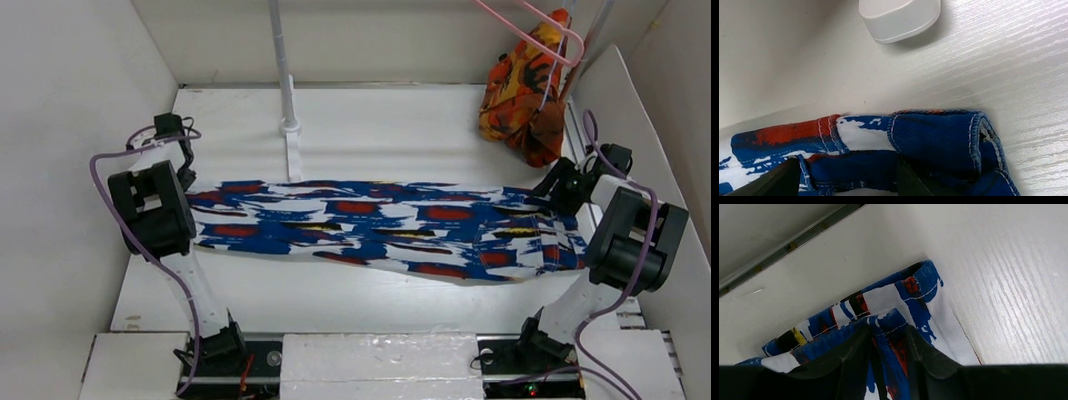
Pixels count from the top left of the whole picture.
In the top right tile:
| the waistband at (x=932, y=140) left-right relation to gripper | right |
